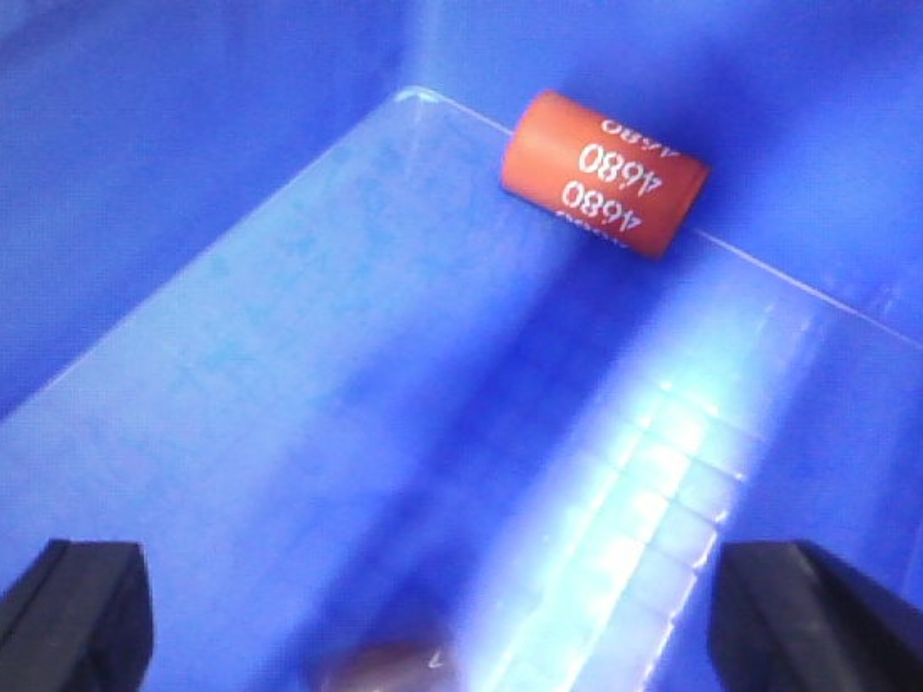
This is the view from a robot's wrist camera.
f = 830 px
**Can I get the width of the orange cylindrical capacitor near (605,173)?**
The breadth of the orange cylindrical capacitor near (605,173) is about 4.1 centimeters.

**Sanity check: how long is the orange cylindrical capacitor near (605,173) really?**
The span of the orange cylindrical capacitor near (605,173) along its longest direction is 7.5 centimeters.

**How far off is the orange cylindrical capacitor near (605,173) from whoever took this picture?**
The distance from the camera to the orange cylindrical capacitor near (605,173) comes out to 32.5 centimeters.

